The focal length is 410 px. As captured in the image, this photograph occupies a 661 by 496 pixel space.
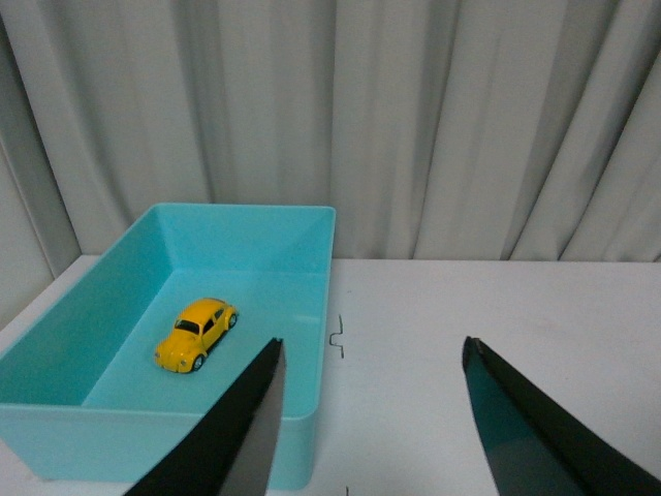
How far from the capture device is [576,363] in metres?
0.453

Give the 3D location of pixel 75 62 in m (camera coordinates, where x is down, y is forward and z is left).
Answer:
(-0.225, 0.480, 0.299)

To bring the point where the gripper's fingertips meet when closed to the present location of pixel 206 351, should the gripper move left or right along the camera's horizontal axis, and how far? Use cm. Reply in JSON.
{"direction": "left", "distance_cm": 13.9}

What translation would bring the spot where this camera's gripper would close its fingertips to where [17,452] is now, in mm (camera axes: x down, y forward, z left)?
(122, 195, 236)

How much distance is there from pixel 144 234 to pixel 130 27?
232 mm

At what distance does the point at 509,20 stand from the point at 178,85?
37.3 centimetres

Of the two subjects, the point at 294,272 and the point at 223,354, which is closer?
the point at 223,354

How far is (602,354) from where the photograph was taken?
464 millimetres

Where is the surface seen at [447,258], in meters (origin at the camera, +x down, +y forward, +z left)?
(0.007, 0.625, -0.178)

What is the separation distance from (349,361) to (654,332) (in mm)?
377

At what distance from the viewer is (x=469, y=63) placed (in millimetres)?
453

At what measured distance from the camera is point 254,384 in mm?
80

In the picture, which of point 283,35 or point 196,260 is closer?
point 283,35

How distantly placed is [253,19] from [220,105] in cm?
11.0

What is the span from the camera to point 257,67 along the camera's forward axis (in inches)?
18.45

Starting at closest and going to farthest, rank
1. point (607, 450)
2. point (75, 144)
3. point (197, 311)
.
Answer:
1. point (607, 450)
2. point (197, 311)
3. point (75, 144)

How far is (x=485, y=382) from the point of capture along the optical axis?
88 millimetres

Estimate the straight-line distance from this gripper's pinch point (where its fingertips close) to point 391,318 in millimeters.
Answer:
414

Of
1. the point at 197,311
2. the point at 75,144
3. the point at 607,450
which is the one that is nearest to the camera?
the point at 607,450

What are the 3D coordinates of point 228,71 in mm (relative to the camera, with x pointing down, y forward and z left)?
(-210, 472, 117)

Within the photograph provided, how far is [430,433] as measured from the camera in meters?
0.371

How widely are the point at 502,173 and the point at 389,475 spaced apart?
0.387 metres

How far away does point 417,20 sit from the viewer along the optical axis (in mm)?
441

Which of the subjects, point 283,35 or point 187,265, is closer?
point 283,35

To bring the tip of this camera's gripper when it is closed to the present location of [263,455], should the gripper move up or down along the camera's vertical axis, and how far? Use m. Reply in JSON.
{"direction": "down", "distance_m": 0.020}

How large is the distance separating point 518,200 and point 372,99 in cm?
25.0

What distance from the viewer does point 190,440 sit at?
0.218 ft
